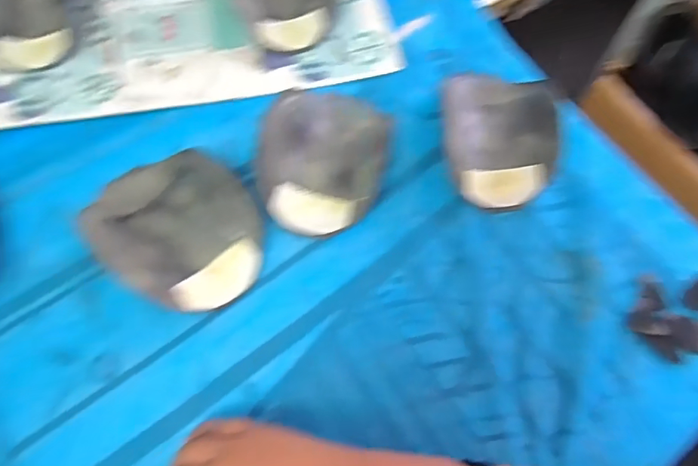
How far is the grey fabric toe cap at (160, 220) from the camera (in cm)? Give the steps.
Edges: (78, 228), (263, 228)
True size ≈ 14.5 cm
Size in pixels = 263 - 78 = 185 px
Focal length ≈ 490 px
Distance = focal length · true size / size in pixels = 490 · 14.5 / 185 = 38.4 cm
